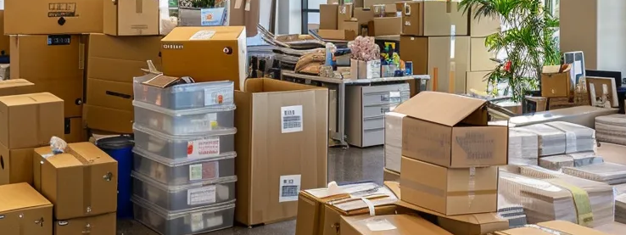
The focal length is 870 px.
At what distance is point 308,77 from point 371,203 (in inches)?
209

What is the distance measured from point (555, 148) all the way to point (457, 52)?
19.2ft

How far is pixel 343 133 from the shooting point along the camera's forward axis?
800 cm

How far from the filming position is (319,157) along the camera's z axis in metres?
5.37

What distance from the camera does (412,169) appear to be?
9.58ft

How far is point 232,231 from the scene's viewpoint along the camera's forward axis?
5069 mm

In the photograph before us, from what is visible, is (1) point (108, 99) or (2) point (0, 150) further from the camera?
(1) point (108, 99)

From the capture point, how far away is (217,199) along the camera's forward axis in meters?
5.03

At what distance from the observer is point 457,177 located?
277 cm

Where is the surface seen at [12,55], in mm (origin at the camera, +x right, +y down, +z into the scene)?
(-2226, -459, 6412)

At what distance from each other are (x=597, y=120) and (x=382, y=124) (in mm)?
3420

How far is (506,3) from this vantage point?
904 cm

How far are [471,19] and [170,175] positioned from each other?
18.0 feet

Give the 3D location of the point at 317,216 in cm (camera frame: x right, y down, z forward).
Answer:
(2, 35, 303)

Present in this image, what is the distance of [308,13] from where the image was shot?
46.3 ft

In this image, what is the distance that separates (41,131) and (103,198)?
27.9 inches

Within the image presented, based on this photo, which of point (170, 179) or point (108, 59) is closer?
point (170, 179)

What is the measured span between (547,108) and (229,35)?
2.32 metres

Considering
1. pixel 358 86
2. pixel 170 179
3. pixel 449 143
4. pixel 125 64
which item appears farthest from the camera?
pixel 358 86

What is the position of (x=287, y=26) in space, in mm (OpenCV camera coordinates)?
(-405, -1471, 14012)

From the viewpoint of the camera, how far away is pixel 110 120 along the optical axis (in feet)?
20.3

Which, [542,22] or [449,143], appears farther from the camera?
[542,22]

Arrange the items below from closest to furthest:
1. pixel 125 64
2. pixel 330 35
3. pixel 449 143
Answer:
pixel 449 143
pixel 125 64
pixel 330 35
